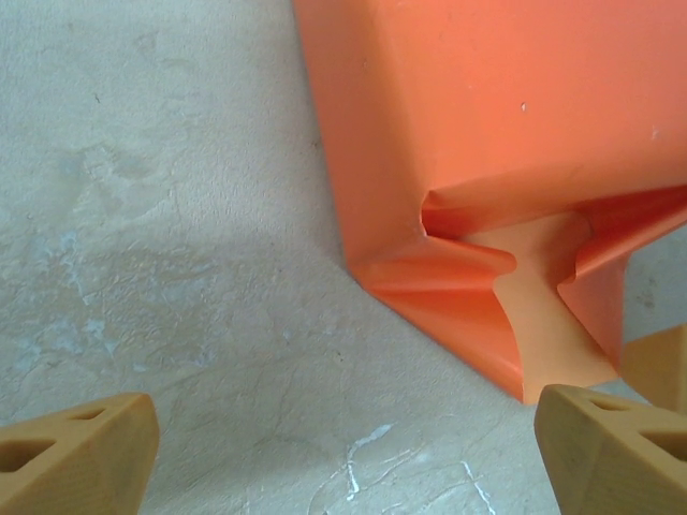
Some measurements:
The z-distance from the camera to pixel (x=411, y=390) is 6.4 inches.
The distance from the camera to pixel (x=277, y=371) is 6.0 inches.
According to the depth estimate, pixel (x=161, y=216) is 6.1 inches from the camera.
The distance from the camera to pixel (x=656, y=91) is 5.1 inches.
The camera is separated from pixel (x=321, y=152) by 7.1 inches.
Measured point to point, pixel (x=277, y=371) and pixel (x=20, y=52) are 6.1 inches apart.
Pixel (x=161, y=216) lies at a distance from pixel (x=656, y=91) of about 6.7 inches.
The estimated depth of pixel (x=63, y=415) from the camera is 3.1 inches.
